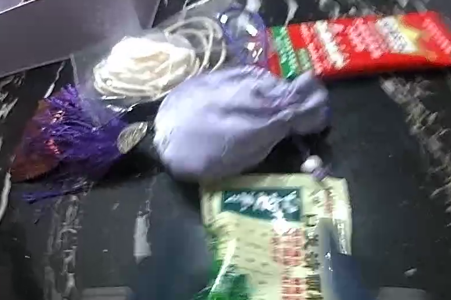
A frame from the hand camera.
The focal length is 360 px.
> To switch this shot from landscape to portrait, suppose you rotate it a quarter turn to the right, clockwise. Would the red sachet at (x=353, y=46) then sit below or above the lilac drawstring pouch?
below
> After turning this image a quarter turn clockwise, is the lilac drawstring pouch above or below the red sachet at (x=353, y=46)?
above
